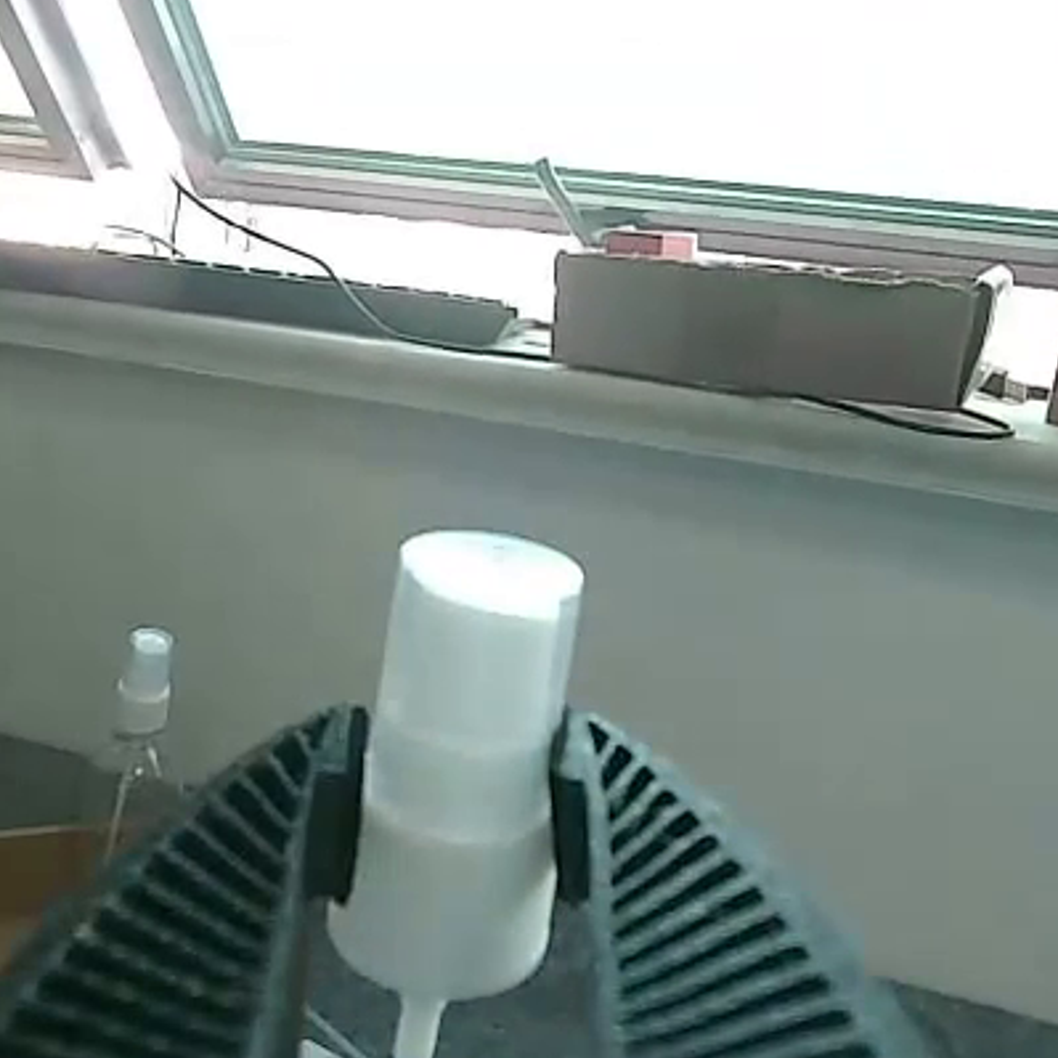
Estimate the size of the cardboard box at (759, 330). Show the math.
Physical size ≈ 17.8 cm
Edge pixels: (555, 322), (985, 339)
Apparent size = √((985 − 555)² + (339 − 322)²) = 430 px
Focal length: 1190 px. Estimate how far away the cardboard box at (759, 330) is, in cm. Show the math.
Distance from the camera = focal length × physical size ÷ apparent size = 1190 × 17.8 ÷ 430 = 49.3 cm
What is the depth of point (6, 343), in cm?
66.4
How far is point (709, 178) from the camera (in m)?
0.894
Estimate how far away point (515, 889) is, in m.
0.124
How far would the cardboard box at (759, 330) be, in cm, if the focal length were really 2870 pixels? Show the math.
Distance from the camera = focal length × physical size ÷ apparent size = 2870 × 17.8 ÷ 430 = 118.8 cm
